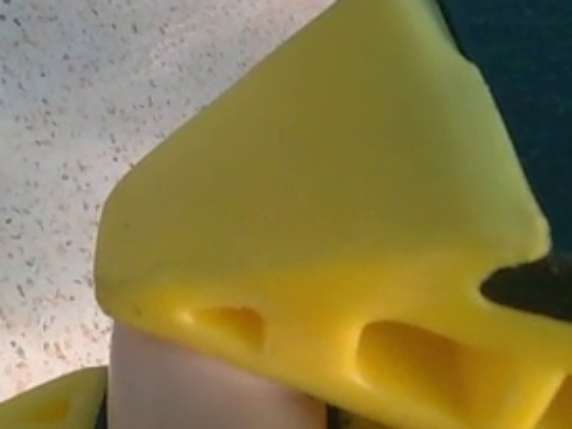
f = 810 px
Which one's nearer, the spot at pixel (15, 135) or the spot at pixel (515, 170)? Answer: spot at pixel (515, 170)
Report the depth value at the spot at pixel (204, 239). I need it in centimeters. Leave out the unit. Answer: 6.4
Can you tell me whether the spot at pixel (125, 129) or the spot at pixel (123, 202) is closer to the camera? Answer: spot at pixel (123, 202)
